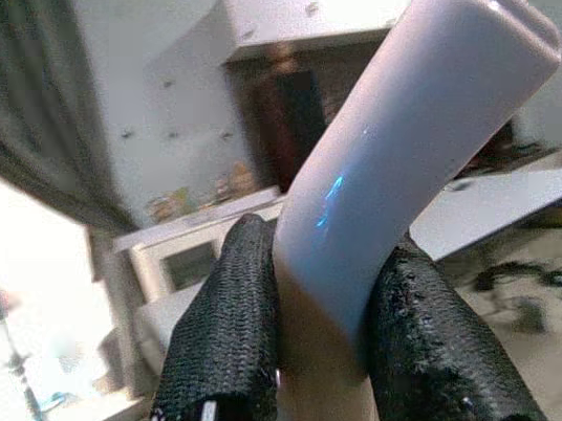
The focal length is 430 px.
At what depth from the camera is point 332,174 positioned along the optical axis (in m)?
0.07

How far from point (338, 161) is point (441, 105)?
0.02 meters

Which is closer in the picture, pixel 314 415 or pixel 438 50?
pixel 438 50

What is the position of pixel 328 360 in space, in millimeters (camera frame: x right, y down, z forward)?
(9, 28, 79)

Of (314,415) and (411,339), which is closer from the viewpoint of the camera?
(411,339)

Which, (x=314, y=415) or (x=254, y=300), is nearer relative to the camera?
(x=254, y=300)

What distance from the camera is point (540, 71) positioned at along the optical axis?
0.215 feet

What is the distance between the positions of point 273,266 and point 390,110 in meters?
0.03

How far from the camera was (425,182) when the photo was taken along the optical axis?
0.230 feet

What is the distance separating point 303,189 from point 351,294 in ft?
0.07

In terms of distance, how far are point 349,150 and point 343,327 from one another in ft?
0.10

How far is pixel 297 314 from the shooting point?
7.7 cm

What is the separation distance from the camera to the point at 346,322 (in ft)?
0.25

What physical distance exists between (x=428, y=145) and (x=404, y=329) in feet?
0.09

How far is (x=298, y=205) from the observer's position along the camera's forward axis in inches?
3.00

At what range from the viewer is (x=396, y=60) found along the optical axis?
6.8 centimetres

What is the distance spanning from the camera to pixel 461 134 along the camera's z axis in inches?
2.68

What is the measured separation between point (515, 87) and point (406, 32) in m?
0.02

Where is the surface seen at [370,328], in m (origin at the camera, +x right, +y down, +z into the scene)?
(0.015, 0.020, 0.074)

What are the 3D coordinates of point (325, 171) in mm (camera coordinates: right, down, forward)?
(8, -7, 73)

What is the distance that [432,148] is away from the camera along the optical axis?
0.223 feet
